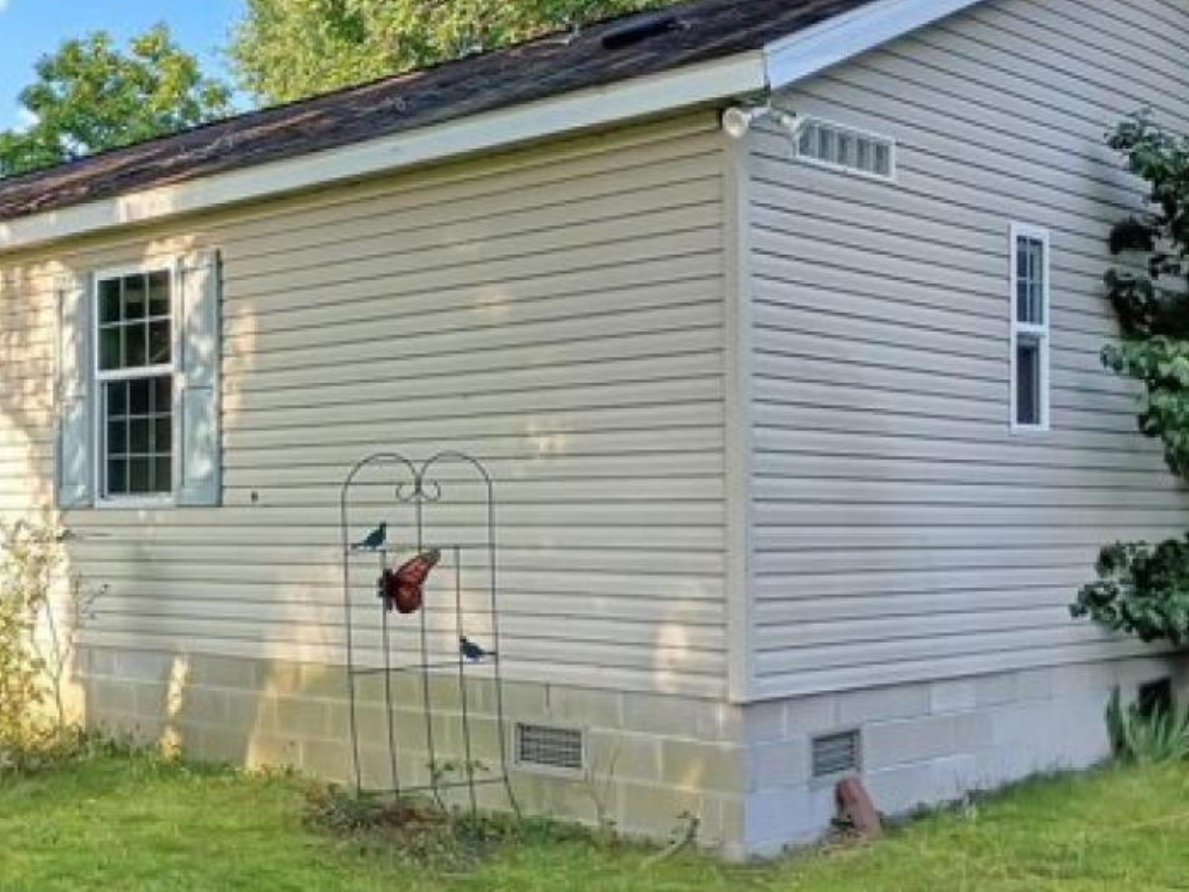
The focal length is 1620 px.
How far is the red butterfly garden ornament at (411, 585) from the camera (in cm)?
712.1
